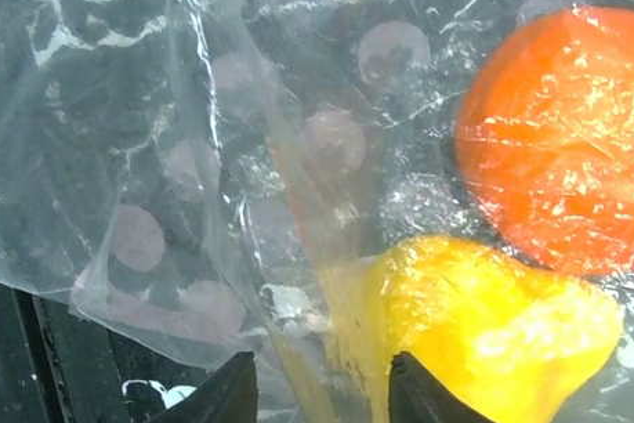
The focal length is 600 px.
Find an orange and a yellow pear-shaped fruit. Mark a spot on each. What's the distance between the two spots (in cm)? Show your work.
Orange: pixel (601, 129), depth ≈ 15.6 cm
Yellow pear-shaped fruit: pixel (511, 329), depth ≈ 16.6 cm
Difference in the image plane ≈ 5.7 cm
Depth difference = 16.6 − 15.6 = 1.0 cm
Straight-line distance = √(difference in the image plane² + depth difference²) = √(5.7² + 1.0²) = 5.8 cm
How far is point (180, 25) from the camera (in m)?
0.229
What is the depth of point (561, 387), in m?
0.173
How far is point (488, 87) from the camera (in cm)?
17.2
